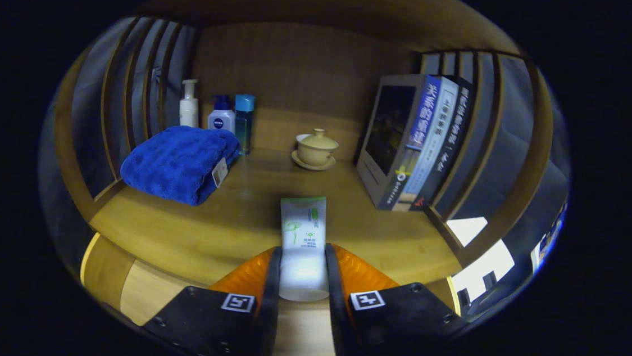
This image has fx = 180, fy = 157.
Input: Work out how far the folded blue towel at 177,162 is from pixel 190,217.
Options: 0.059 m | 0.156 m | 0.036 m | 0.096 m
Output: 0.096 m
Input: Work out how far the lid at 321,140 is from the white pump bottle at 188,104.
Options: 0.319 m | 0.490 m
Output: 0.319 m
Input: Work out how far pixel 342,245 is from pixel 453,149.
Options: 0.105 m | 0.254 m | 0.163 m
Output: 0.254 m
Input: Work out how far the wooden worktop at 209,230 is from pixel 163,171.
Options: 0.118 m | 0.371 m | 0.067 m | 0.210 m
Output: 0.118 m
Input: Work out how far pixel 444,166 is from pixel 259,246.
Options: 0.213 m | 0.471 m | 0.317 m | 0.700 m
Output: 0.317 m
